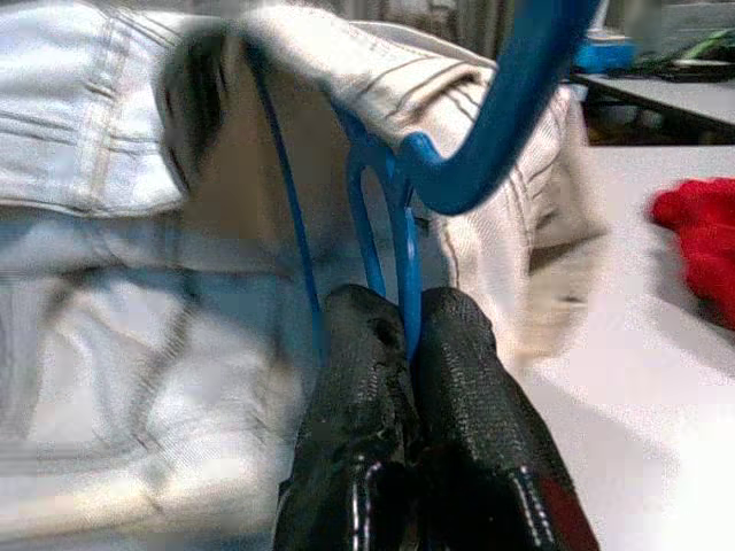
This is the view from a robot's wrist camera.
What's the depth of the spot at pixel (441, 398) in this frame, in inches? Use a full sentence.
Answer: In camera coordinates, the spot at pixel (441, 398) has a depth of 2.5 inches.
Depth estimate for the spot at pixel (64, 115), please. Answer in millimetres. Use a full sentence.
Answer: The spot at pixel (64, 115) appears at a camera distance of 172 millimetres.
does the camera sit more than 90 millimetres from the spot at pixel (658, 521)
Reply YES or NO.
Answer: YES.
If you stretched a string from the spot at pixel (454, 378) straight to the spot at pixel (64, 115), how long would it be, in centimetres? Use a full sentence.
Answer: The 3D distance between the spot at pixel (454, 378) and the spot at pixel (64, 115) comes to 18.0 centimetres.
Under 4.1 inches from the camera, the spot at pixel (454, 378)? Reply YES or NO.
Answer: YES.
